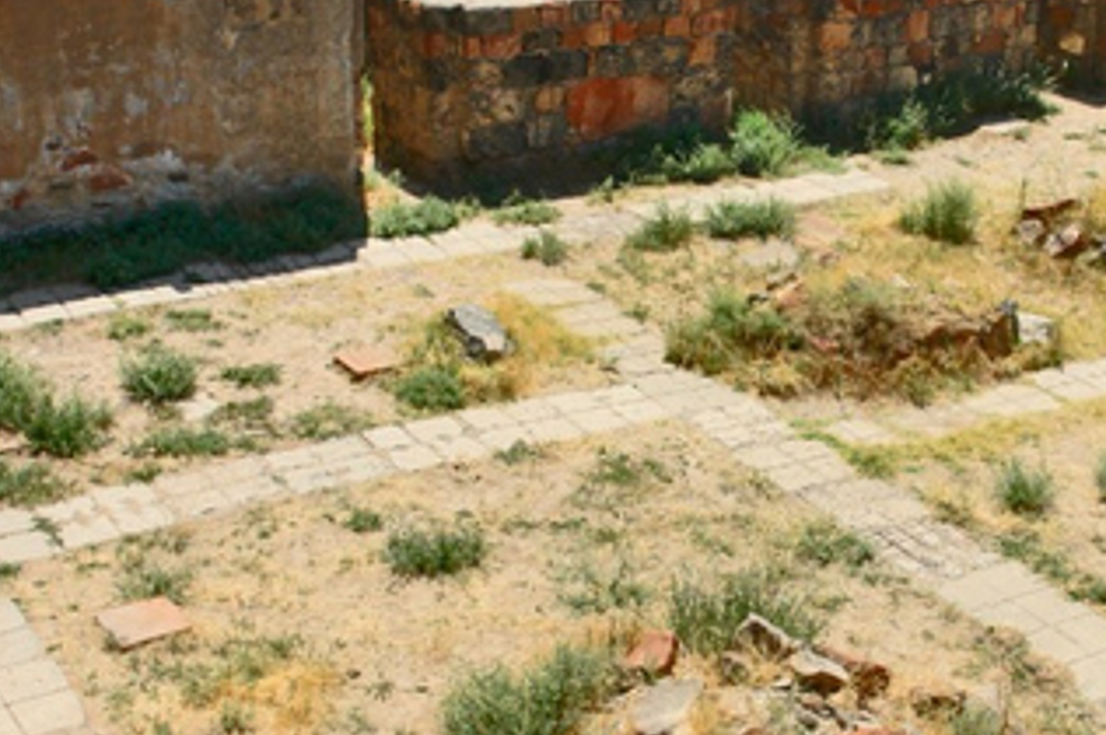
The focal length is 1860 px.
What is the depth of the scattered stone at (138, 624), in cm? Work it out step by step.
Endpoints: (102, 636), (185, 611)
Real size ≈ 30.5 cm
Size in pixels = sqrt((185 - 102)^2 + (636 - 611)^2) = 87 px
Depth = focal length * real size / size in pixels = 1860 * 30.5 / 87 = 652.1 cm
